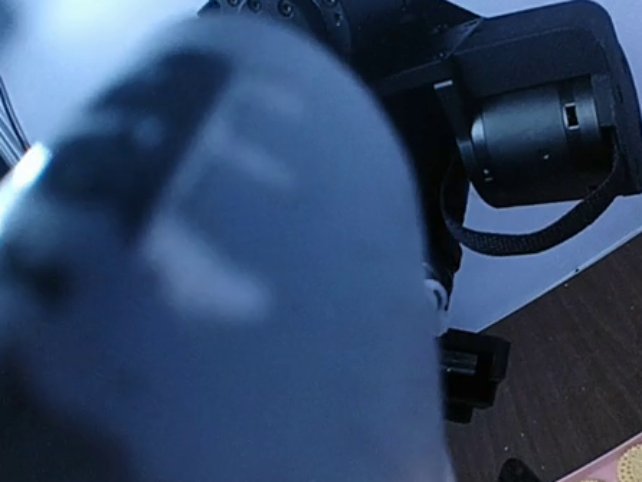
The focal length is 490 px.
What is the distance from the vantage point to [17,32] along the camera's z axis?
0.56 m

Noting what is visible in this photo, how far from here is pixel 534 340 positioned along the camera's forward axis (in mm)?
542

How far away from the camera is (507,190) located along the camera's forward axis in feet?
0.53

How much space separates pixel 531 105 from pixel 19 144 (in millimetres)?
713

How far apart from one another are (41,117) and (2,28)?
149 mm

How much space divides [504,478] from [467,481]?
433 millimetres

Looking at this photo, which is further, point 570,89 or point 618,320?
point 618,320

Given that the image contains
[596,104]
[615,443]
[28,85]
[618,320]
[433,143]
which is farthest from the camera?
[28,85]

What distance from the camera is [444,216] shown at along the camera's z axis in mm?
175

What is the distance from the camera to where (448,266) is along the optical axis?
17.7cm

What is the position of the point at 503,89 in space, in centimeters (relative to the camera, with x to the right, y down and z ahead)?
(6.0, -5.0, 14.9)

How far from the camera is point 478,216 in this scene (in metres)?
0.62

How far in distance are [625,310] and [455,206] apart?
42.3cm

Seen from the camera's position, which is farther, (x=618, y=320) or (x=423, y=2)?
(x=618, y=320)

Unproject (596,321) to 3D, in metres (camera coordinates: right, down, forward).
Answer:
(0.315, 0.096, 0.495)

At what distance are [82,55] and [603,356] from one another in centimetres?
73.3

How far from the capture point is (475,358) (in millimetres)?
148

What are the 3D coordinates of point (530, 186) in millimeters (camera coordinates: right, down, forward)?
(71, -19, 155)

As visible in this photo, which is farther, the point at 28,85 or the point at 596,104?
the point at 28,85

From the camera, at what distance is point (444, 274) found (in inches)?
6.87

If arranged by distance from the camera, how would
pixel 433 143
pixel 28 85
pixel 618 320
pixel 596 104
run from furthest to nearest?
pixel 28 85, pixel 618 320, pixel 433 143, pixel 596 104

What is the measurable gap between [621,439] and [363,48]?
0.41 metres

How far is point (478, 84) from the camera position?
5.99 inches
